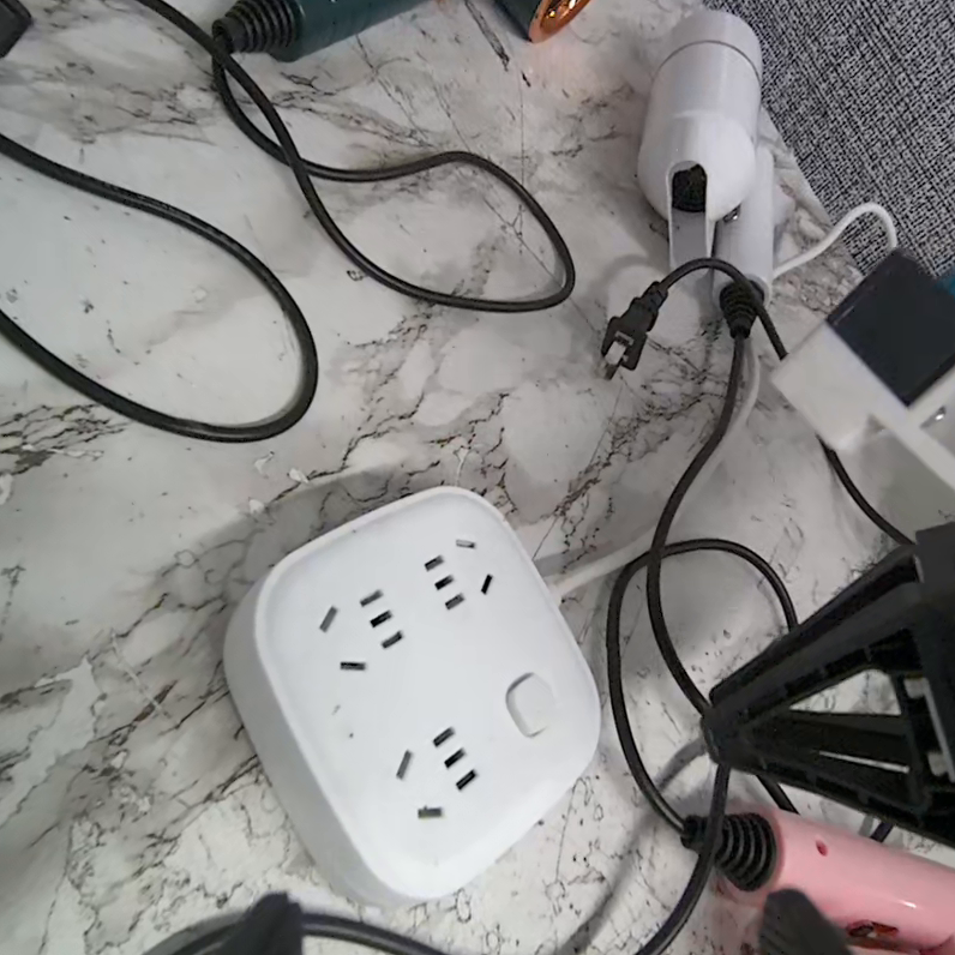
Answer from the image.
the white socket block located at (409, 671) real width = 9.7 cm
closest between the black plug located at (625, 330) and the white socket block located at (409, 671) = the white socket block
